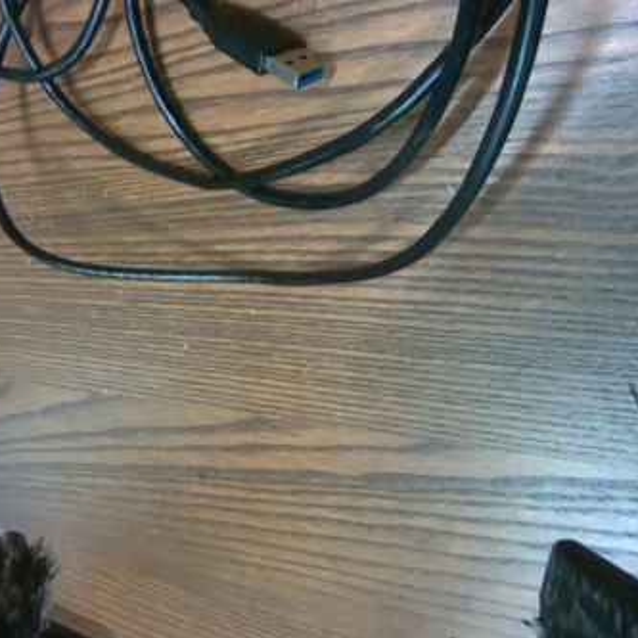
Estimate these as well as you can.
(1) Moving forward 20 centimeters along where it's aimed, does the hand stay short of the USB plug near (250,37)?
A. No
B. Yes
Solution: A.
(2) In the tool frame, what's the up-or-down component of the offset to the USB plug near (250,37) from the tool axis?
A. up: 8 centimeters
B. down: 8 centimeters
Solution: A.
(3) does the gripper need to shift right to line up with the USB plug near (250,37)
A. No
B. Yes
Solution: A.
